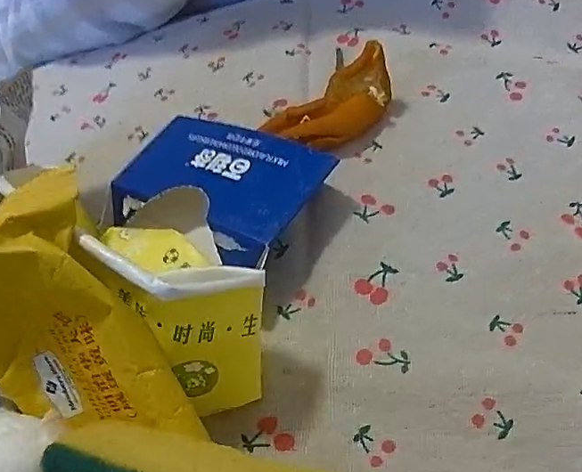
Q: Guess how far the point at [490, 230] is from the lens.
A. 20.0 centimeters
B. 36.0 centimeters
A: A
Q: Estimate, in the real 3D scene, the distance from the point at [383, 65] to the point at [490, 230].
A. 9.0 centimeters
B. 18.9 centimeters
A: A
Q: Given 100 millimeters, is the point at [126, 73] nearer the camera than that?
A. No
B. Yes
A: A
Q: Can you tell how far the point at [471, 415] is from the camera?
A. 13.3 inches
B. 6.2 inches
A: B
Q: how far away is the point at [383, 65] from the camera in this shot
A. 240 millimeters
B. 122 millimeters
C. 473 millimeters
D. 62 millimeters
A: A
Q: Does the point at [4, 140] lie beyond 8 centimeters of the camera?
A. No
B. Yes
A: B
